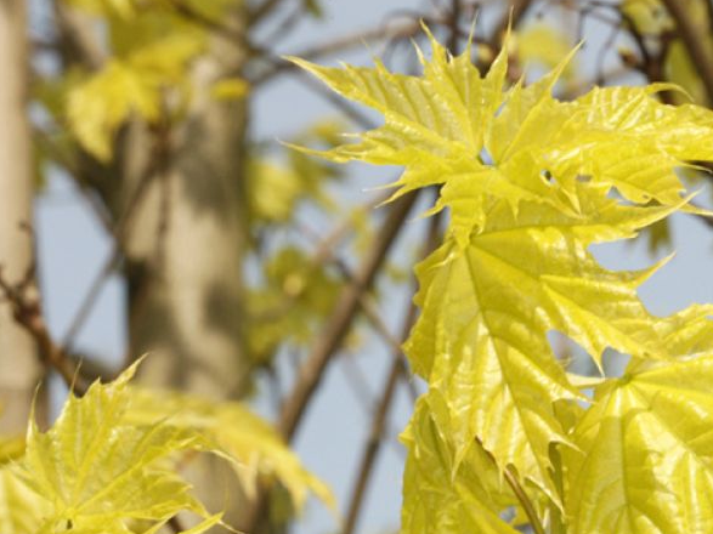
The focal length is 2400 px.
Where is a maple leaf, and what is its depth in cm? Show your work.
Pixel: (527, 233)
Endpoints: (504, 464), (542, 80)
Size in pixels = sqrt((542 - 504)^2 + (464 - 80)^2) = 386 px
True size ≈ 7.1 cm
Distance from the camera = focal length * true size / size in pixels = 2400 * 7.1 / 386 = 44.1 cm
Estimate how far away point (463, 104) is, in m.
0.452
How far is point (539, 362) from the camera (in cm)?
44.2
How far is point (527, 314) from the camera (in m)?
0.443
